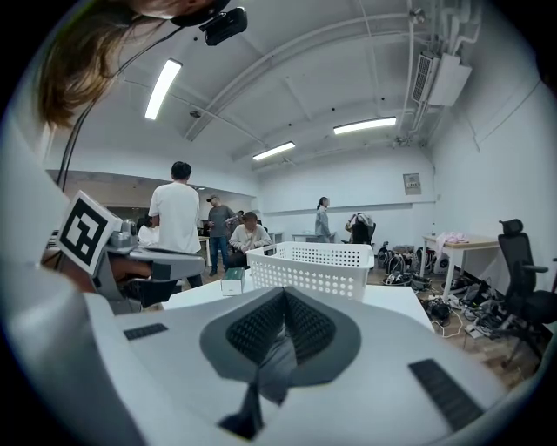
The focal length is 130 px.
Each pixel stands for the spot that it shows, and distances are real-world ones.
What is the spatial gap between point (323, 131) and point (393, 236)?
134.35 inches

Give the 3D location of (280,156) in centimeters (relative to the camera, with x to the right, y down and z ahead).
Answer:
(-6.9, -225.9, 422.6)

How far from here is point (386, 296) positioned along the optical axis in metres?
0.42

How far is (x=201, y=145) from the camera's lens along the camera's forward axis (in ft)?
10.70

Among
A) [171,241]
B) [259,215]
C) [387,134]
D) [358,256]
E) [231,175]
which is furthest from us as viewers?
[259,215]

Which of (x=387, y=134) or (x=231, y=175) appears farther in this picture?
(x=231, y=175)

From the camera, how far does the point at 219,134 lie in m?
3.07

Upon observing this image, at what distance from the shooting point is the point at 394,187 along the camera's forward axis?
289.2 centimetres

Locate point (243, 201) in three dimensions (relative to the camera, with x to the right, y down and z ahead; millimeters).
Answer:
(-1695, -879, 5463)

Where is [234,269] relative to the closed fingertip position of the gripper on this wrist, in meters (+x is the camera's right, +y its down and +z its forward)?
(-0.230, 0.182, 0.498)

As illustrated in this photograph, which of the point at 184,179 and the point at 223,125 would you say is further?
the point at 223,125

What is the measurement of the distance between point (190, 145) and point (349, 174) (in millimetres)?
4735

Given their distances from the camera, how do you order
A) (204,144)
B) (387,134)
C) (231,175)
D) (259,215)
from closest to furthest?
(387,134) < (204,144) < (231,175) < (259,215)

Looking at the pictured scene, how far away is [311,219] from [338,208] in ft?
3.17

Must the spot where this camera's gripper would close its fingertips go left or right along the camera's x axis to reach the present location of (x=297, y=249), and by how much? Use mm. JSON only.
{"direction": "right", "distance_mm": 72}

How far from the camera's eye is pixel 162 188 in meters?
0.88

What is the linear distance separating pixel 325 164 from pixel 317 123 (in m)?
1.47

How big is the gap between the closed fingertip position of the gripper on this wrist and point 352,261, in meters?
0.43

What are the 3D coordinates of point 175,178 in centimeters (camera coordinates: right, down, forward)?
(-104.0, -42.6, 102.8)

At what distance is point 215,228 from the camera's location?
2672 mm

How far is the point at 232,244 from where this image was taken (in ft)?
6.68

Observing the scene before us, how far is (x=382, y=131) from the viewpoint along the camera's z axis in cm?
250.9

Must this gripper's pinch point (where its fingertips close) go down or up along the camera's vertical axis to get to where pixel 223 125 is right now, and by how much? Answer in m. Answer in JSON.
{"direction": "up", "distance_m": 2.519}

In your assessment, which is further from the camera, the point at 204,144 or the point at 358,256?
the point at 204,144

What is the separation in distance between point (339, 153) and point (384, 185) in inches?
63.93

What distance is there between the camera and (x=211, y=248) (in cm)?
277.8

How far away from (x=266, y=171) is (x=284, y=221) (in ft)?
7.20
